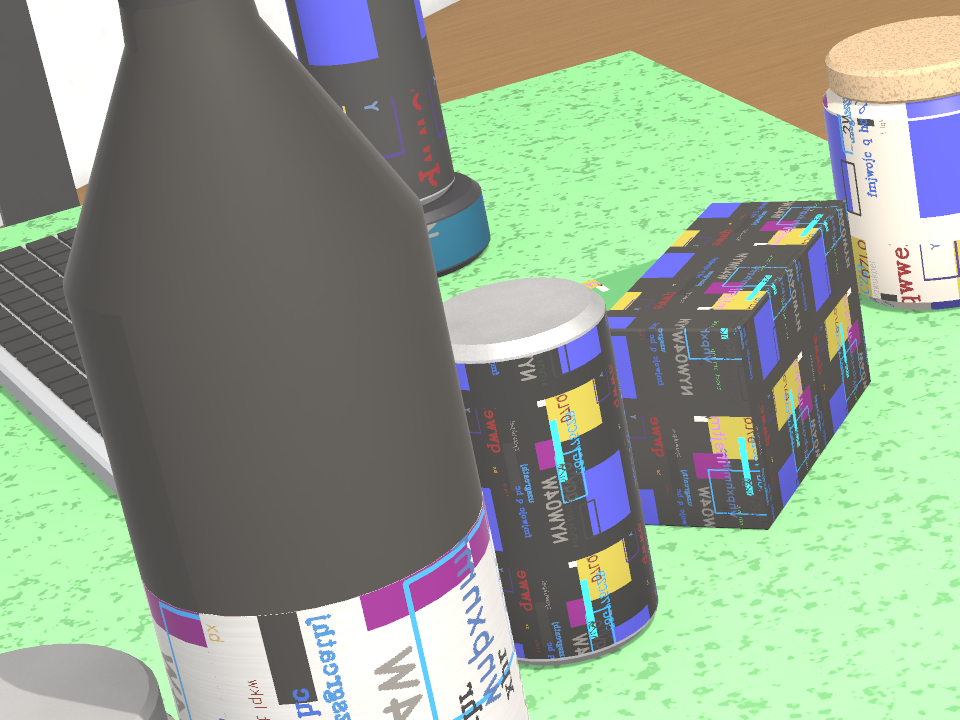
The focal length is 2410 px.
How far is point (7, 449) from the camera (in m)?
1.117
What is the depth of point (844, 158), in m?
1.056
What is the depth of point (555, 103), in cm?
147.4
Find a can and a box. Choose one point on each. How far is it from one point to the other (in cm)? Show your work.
Can: pixel (554, 466), depth ≈ 80.2 cm
Box: pixel (740, 360), depth ≈ 87.2 cm
Offset across the image ≈ 7.8 cm
Depth offset = 87.2 - 80.2 = 7.0 cm
Straight-line distance = sqrt(offset across the image^2 + depth offset^2) = sqrt(7.8^2 + 7.0^2) = 10.5 cm
